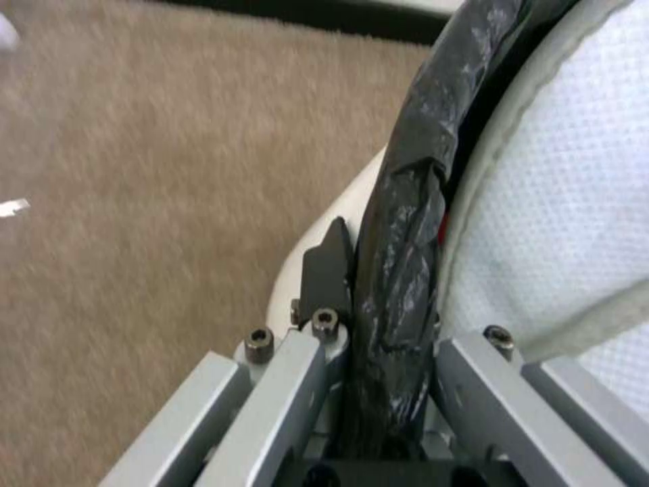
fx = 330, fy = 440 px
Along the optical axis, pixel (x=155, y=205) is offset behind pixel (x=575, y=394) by 32 cm.
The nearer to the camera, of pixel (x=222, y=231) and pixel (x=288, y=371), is pixel (x=288, y=371).
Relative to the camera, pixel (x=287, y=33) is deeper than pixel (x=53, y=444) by 22 cm.
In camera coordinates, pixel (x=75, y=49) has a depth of 45 cm.
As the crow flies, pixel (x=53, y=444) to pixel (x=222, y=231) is 22 cm.
